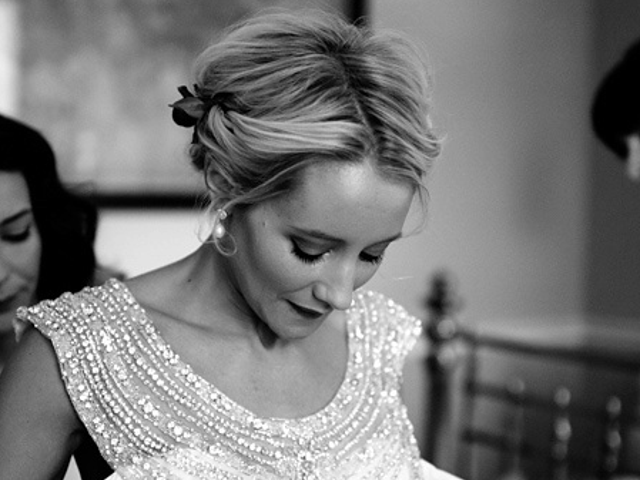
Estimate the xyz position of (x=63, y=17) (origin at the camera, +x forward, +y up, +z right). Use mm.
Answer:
(4422, 836, -968)

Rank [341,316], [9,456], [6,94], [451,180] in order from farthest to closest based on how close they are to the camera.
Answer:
[451,180] > [6,94] > [341,316] > [9,456]

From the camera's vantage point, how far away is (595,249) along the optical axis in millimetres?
5847

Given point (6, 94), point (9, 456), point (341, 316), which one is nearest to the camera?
point (9, 456)

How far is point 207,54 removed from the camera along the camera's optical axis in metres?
1.38

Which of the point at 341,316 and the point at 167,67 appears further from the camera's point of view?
the point at 167,67

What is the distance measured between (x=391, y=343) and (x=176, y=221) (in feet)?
10.4

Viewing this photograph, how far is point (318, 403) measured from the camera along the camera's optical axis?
146cm

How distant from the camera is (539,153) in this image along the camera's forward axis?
18.9 ft

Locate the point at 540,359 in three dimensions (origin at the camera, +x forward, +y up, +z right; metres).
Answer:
(5.64, -0.58, 1.07)

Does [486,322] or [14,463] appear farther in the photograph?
[486,322]

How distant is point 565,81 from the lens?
5788mm

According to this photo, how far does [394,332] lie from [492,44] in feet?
13.6

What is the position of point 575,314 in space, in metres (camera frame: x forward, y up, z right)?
(5.90, -0.38, 1.29)

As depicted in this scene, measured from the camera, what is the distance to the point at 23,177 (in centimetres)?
198

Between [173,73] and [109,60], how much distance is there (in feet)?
0.92

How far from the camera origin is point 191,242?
191 inches

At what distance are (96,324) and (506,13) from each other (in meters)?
4.53

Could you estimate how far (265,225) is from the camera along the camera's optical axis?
4.32 ft

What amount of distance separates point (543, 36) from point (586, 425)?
1881 millimetres

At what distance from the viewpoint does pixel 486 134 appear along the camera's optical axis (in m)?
5.57

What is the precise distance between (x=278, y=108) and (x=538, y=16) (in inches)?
182
